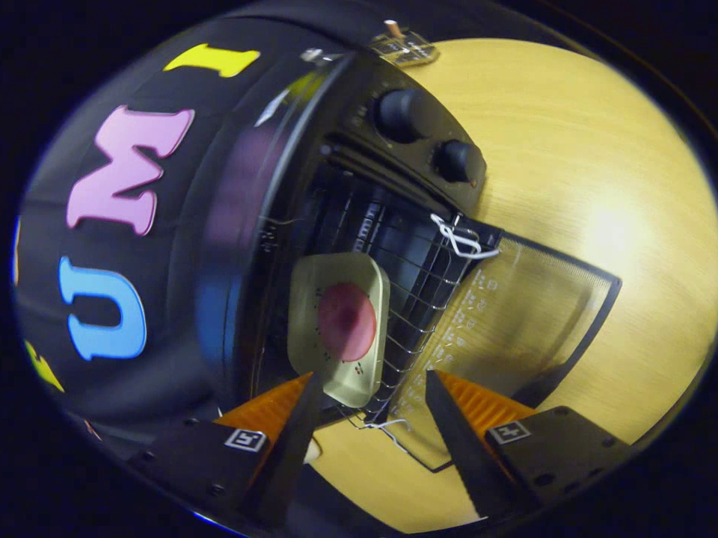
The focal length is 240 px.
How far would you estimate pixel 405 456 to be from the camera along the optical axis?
0.706 feet

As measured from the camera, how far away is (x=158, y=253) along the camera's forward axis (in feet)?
1.489

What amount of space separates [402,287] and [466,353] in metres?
0.099

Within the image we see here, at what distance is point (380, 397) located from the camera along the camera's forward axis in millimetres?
215

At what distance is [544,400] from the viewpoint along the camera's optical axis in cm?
14.4

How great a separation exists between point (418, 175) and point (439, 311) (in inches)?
5.27

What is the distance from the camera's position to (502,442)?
51 mm

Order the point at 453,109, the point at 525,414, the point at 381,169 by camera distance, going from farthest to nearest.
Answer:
the point at 453,109 → the point at 381,169 → the point at 525,414

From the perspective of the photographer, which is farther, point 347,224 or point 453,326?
point 347,224

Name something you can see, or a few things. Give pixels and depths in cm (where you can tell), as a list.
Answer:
- yellow counter [585,149]
- toaster oven [361,224]: 27.9 cm
- lowered door [526,314]: 17.6 cm

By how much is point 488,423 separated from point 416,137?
0.521ft

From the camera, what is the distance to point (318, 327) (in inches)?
10.46

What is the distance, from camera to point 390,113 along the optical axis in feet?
0.311

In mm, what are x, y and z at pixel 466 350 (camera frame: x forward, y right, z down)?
(208, 103, 90)

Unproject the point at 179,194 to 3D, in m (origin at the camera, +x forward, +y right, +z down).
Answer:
(0.448, -0.433, -0.211)

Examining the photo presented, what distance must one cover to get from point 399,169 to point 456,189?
71mm

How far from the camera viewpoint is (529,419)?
60mm

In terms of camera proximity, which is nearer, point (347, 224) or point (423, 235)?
point (423, 235)
